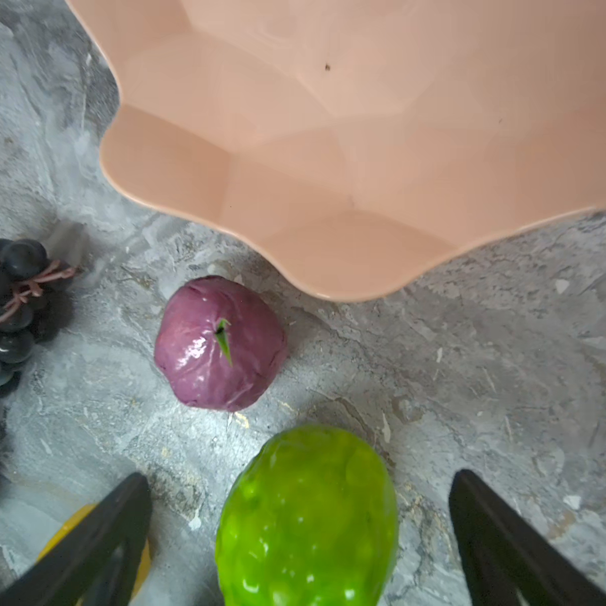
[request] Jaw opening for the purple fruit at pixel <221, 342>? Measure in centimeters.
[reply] 5.3 cm, roughly.
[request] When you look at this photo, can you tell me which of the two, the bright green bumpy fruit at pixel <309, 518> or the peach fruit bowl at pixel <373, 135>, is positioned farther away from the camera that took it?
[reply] The farther one is the peach fruit bowl.
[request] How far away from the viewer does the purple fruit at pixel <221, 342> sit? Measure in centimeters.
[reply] That's 12.6 cm.
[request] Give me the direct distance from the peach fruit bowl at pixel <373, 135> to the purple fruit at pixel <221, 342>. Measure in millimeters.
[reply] Straight line: 114 mm.
